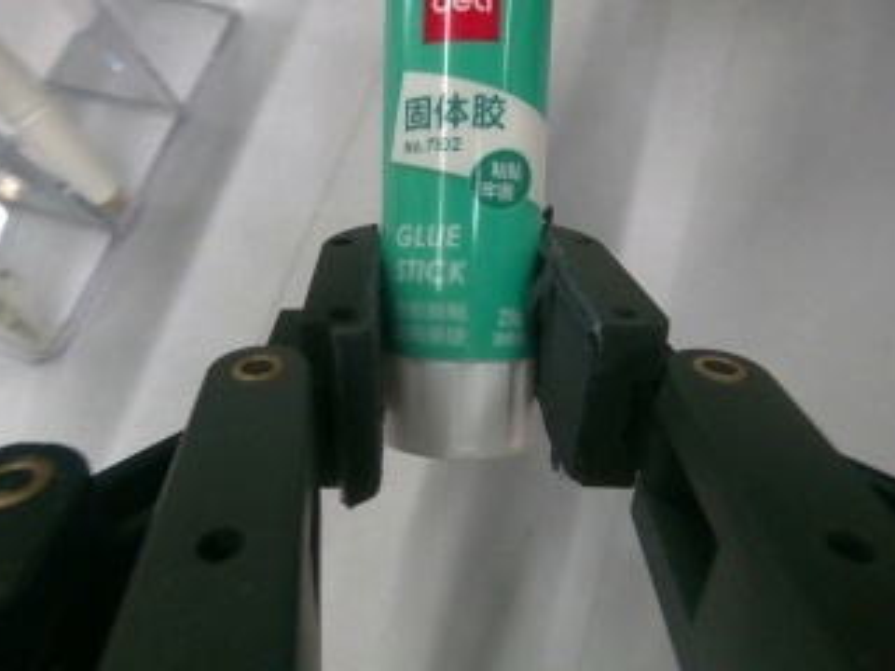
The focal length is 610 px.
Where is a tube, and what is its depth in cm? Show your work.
Location: (465, 46)
Opposite edges: (381, 226), (541, 230)
Size in pixels = √((541 − 381)² + (230 − 226)²) = 160 px
Actual size ≈ 2.1 cm
Depth = focal length × actual size / size in pixels = 610 × 2.1 / 160 = 8.0 cm
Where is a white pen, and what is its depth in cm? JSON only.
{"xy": [1, 76], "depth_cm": 14.3}
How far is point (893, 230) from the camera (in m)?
0.13
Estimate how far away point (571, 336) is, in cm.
6.9
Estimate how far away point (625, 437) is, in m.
0.07
